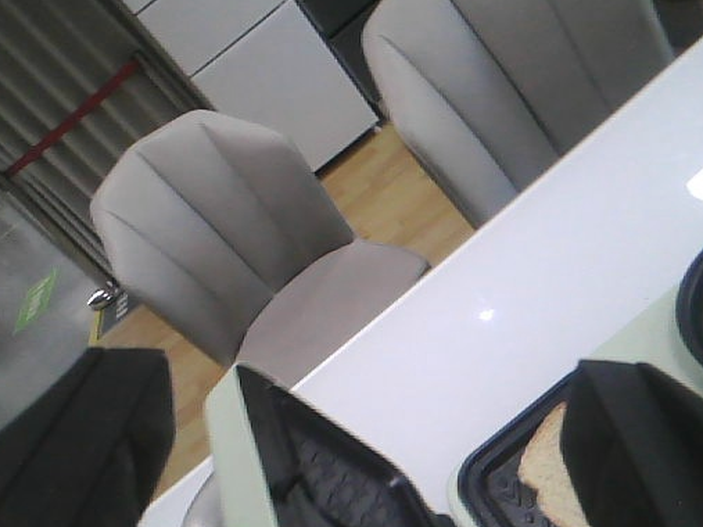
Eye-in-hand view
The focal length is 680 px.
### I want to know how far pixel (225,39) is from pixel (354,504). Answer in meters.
2.862 m

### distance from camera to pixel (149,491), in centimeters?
9.8 cm

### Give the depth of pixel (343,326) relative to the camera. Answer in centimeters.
137.9 cm

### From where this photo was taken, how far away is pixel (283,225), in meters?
1.605 m

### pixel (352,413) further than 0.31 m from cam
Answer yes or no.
yes

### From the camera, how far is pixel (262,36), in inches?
117.2 in

